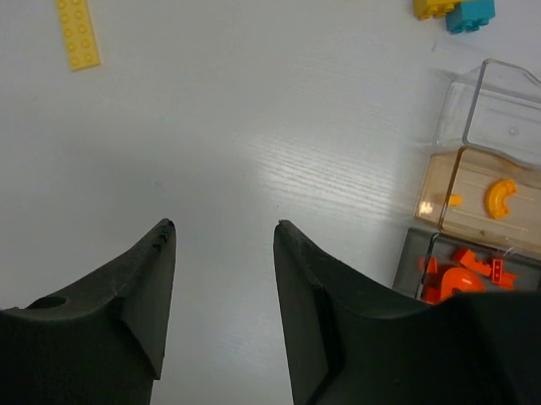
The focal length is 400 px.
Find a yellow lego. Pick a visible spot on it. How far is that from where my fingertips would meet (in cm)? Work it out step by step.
Where the fingertips would meet: pixel (223, 229), depth ≈ 14.9 cm
Yellow lego: pixel (73, 11), depth ≈ 42.2 cm
Ahead = object depth − fingertip depth = 42.2 − 14.9 = 27.3 cm
Right of the fingertips ≈ -16.5 cm
Down from the fingertips ≈ -19.1 cm
Distance = √(ahead² + right² + down²) = √(27.3² + (-16.5)² + (-19.1)²) = 37.2 cm
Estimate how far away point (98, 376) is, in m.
0.061
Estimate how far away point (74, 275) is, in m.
0.426
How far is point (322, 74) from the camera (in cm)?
41.6
